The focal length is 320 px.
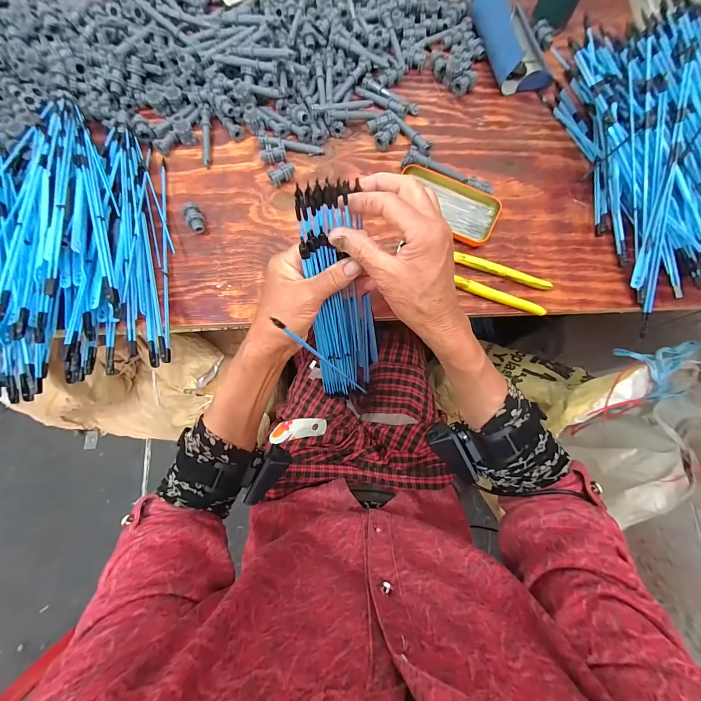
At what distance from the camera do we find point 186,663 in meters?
0.178

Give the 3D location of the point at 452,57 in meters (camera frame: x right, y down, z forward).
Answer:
(0.157, -0.452, 0.488)

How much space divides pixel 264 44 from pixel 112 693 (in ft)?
2.375

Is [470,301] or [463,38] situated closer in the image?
[470,301]

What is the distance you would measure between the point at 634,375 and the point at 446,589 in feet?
1.594

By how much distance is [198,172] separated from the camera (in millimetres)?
477

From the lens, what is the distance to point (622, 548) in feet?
0.849

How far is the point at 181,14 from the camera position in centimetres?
51.0

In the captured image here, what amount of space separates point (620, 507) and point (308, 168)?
2.241ft

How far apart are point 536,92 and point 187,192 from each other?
57.3cm

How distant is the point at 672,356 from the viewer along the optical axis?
1.694 ft

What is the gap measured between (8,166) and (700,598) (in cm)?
148.8

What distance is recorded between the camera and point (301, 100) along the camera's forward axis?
1.611ft

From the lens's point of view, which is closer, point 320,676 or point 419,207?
point 320,676

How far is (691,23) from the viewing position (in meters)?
0.392

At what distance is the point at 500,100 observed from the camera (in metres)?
0.504

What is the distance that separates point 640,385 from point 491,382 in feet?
1.346

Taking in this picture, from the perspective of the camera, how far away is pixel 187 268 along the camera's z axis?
1.439 feet

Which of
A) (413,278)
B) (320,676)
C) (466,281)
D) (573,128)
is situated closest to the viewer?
(320,676)

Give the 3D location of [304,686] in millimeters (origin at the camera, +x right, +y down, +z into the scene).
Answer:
(-26, 189, 178)

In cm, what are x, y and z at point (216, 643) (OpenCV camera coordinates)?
(-8.4, 18.4, 19.9)

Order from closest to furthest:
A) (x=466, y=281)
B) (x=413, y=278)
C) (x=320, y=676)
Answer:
(x=320, y=676), (x=413, y=278), (x=466, y=281)

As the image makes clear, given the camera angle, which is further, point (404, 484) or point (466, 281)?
point (404, 484)
